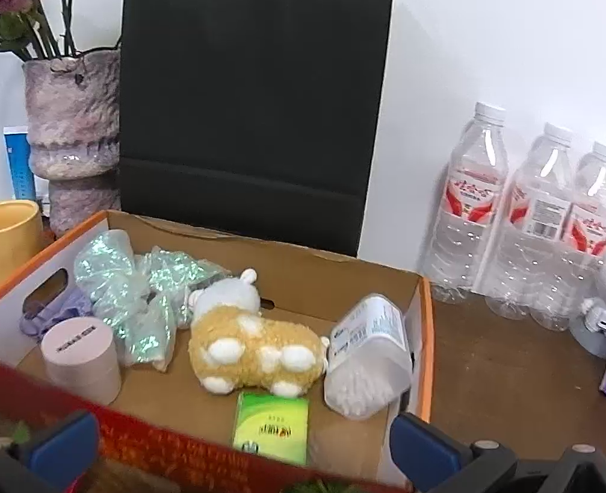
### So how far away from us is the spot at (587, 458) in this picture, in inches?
2.9 in

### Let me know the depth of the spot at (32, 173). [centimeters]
46.9 cm

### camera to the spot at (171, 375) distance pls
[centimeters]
33.6 cm

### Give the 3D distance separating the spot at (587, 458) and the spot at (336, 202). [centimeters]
34.2 cm

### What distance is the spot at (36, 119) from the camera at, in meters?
0.431 m

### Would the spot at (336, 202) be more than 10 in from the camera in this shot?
yep

